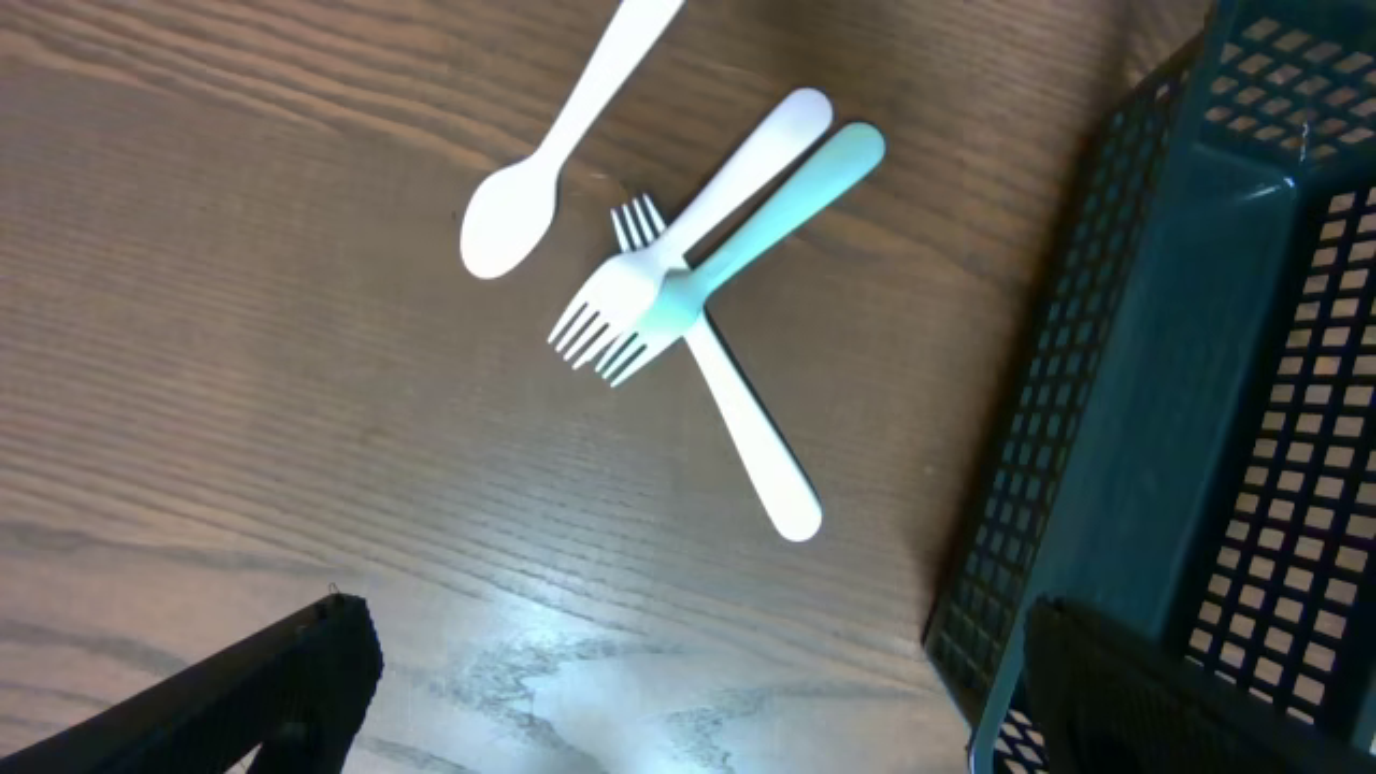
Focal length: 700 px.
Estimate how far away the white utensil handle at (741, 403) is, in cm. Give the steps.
Physical size ≈ 10.7 cm
Edge pixels: (699, 319), (809, 538)
Apparent size = √((809 − 699)² + (538 − 319)²) = 245 px
Distance from the camera = focal length × physical size / apparent size = 700 × 10.7 / 245 = 30.6 cm
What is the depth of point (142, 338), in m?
0.290
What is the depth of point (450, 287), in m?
0.297
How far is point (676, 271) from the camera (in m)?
0.294
